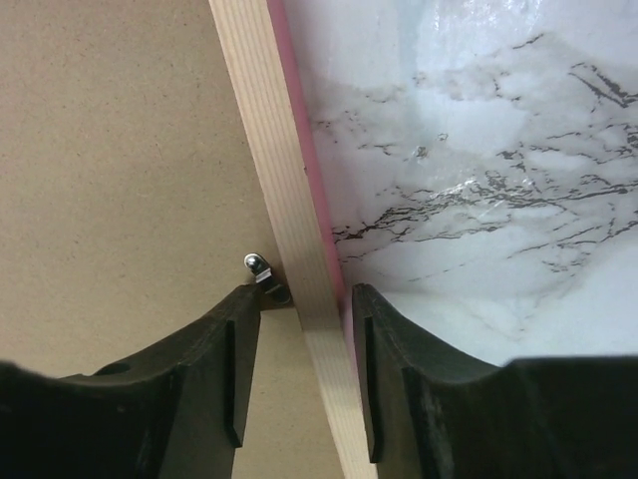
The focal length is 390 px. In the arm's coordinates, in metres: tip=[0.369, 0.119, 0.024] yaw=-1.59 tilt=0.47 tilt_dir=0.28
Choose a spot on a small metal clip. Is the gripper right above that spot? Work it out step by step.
Small metal clip: pixel (273, 288)
Spot straight below the gripper: (305, 293)
Gap right in the image ≈ -0.014 m
Gap up in the image ≈ -0.001 m
Image right, in the arm's axes = (cos(yaw), sin(yaw)) = (cos(-1.59), sin(-1.59)) = (-0.019, -1.000)
Image up, in the arm's axes = (-sin(yaw), cos(yaw)) = (1.000, -0.019)
Move = gap right · image right + gap up · image up = -0.014 · (-0.019, -1.000) + (-0.001) · (1.000, -0.019) = (-0.001, 0.014) m
Goal = tip + move = (0.369, 0.119) + (-0.001, 0.014) = (0.368, 0.133) m
Distance to move = √((-0.001)² + 0.014²) = 0.014 m
Lined up (within 0.02 m)? 0.014 < 0.02, so yes
